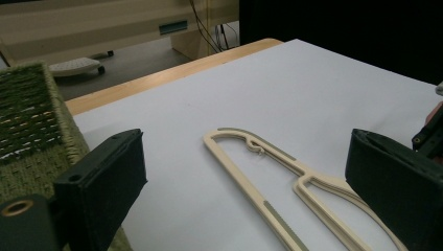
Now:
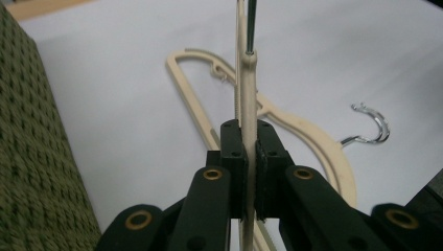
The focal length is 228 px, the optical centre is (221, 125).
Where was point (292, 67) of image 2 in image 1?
[317, 137]
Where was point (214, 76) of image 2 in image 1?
[251, 151]
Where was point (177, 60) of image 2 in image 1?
[214, 139]
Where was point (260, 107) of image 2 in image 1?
[301, 174]
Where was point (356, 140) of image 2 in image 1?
hidden
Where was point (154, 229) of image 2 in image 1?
on the gripper
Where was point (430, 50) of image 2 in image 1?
[429, 113]
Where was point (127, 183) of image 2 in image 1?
out of view
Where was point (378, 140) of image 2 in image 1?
hidden
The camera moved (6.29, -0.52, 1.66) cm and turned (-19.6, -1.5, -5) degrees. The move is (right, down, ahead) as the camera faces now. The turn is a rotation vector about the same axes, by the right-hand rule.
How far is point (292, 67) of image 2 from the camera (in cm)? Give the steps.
In image 1: (317, 137)
Lens distortion: small
Corrected for the turn = (317, 137) rotated by (19.6, 1.5, 5) degrees = (330, 66)
Disparity in x = 330 - 292 = 38 px
Pixels from centre = 330 - 221 = 109 px
Depth = (focal length * move right - pixels from centre * move ahead) / disparity = (228 * 6.29 - 109 * 1.66) / 38 = (1434.12 - 180.94) / 38 = 1253.18 / 38 = 33.0 cm
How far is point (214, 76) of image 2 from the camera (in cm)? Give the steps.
In image 1: (251, 151)
Lens distortion: small
Corrected for the turn = (251, 151) rotated by (19.6, 1.5, 5) degrees = (259, 75)
Disparity in x = 259 - 214 = 45 px
Pixels from centre = 259 - 221 = 38 px
Depth = (focal length * move right - pixels from centre * move ahead) / disparity = (228 * 6.29 - 38 * 1.66) / 45 = (1434.12 - 63.08) / 45 = 1371.04 / 45 = 30.5 cm
